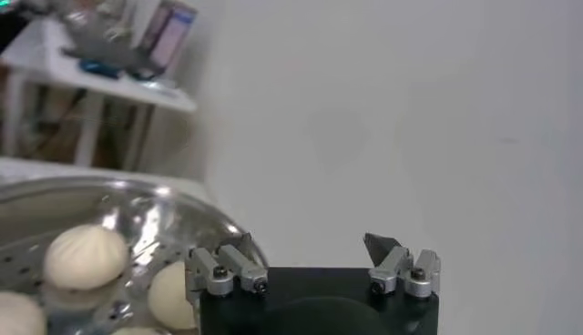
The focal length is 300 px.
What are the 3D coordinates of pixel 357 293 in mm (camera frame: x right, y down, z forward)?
(31, 61, 146)

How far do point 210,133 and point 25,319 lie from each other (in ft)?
2.502

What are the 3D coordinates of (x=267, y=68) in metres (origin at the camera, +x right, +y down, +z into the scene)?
(-0.069, -0.250, 0.744)

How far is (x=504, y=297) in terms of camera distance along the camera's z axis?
31.1 cm

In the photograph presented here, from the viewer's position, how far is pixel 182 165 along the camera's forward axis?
110.5 cm

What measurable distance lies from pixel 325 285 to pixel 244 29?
34.18 inches

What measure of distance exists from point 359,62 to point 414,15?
0.108m

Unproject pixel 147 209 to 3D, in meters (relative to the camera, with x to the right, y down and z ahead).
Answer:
(-0.203, 0.056, 0.408)

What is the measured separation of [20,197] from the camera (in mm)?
307

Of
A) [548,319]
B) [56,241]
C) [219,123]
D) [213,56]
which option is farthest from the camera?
[213,56]

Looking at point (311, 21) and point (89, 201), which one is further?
point (311, 21)

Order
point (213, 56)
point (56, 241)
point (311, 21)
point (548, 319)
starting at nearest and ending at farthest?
point (548, 319) < point (56, 241) < point (311, 21) < point (213, 56)

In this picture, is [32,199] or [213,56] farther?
[213,56]

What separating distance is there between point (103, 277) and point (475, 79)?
0.484 m

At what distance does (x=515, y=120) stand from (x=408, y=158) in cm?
13.1

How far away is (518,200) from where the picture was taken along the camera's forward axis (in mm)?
314

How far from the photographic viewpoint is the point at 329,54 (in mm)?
576

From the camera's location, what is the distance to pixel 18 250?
0.319 m

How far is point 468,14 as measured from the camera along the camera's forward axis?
0.386m

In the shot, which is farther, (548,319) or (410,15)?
(410,15)

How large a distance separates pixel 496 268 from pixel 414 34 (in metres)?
0.333

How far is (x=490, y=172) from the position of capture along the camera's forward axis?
338 mm

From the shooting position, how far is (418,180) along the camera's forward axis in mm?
403
